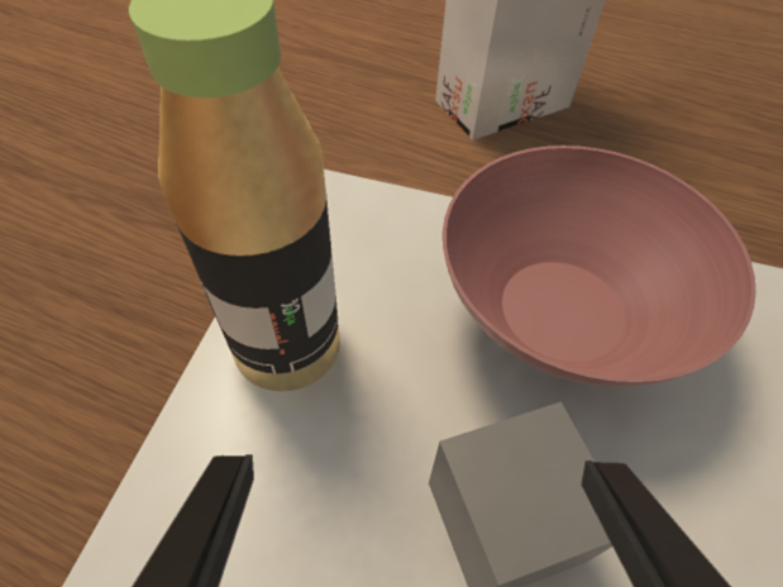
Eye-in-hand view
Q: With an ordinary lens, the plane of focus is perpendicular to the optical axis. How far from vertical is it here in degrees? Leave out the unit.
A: 54
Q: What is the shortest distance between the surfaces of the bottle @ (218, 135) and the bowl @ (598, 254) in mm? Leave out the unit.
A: 40
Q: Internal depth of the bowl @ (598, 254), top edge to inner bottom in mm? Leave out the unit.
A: 41
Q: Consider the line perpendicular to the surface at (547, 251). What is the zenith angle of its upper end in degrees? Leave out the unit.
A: 45
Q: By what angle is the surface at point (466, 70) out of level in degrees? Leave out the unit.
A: 90
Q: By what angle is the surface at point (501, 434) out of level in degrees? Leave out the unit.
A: 0
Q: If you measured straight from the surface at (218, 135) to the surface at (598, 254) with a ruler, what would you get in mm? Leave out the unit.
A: 180
